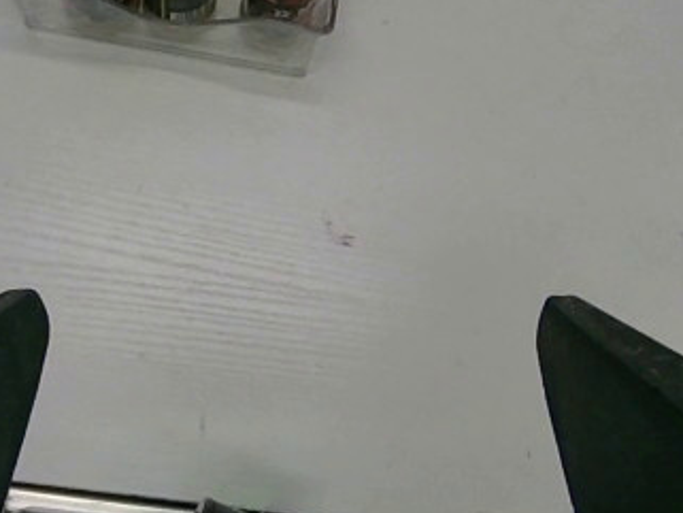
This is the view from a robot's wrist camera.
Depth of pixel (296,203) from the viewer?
Looks like 434 mm.

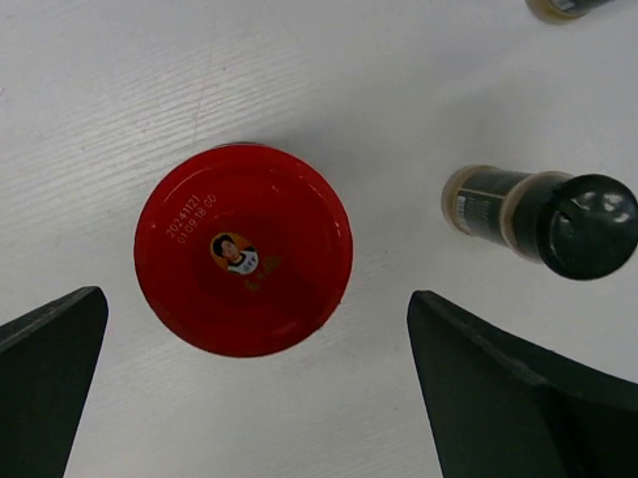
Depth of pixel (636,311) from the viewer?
Looks like 325 mm.

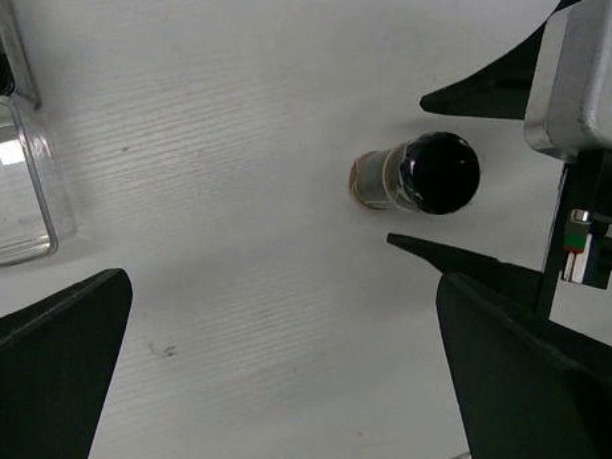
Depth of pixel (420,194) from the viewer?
Looks like 248 mm.

